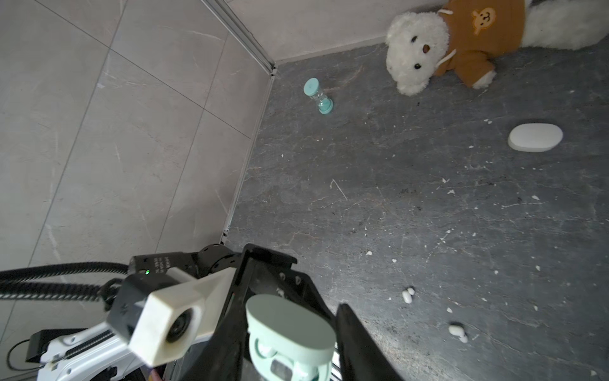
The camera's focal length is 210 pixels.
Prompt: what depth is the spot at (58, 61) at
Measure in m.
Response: about 0.45 meters

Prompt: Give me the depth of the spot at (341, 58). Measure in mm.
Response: about 648 millimeters

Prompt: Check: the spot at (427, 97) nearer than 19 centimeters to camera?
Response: no

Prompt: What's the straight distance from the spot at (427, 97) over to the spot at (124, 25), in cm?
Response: about 74 centimeters

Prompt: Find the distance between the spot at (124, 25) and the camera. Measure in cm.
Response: about 52 centimeters

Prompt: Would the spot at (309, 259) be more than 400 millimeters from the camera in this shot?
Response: yes

